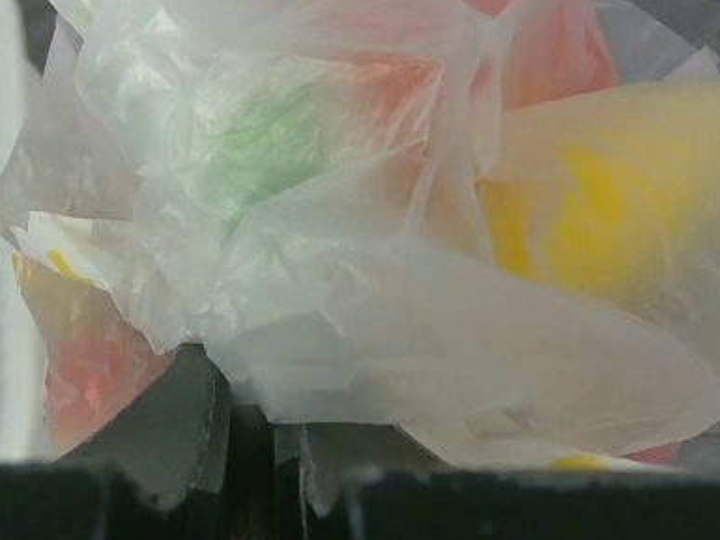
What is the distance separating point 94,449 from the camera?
8.1cm

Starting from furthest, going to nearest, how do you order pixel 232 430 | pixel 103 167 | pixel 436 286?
pixel 103 167
pixel 436 286
pixel 232 430

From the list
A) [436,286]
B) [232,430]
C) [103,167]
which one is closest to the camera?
[232,430]

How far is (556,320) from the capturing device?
4.68 inches

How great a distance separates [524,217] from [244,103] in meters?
0.053

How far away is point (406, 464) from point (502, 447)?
0.124ft

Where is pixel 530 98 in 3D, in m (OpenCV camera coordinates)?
(0.031, -0.032, 0.151)

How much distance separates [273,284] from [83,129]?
0.060m

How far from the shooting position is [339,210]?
4.27 inches

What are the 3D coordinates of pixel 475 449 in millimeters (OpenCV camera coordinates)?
(15, 23, 110)

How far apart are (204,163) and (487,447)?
0.056 meters

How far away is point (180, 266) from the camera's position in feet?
0.393

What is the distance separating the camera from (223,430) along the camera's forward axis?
0.087 m

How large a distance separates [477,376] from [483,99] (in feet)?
0.149

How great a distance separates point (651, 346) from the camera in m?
0.131

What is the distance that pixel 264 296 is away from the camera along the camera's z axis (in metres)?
0.106

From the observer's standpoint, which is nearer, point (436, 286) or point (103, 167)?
point (436, 286)

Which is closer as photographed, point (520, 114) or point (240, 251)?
point (240, 251)

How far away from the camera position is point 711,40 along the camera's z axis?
0.495 m

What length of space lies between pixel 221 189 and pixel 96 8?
0.039 meters

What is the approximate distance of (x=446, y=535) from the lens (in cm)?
3.4

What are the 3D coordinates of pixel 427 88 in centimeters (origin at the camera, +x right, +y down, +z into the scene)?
(0.9, -2.6, 11.7)

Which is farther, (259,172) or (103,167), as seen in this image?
(103,167)
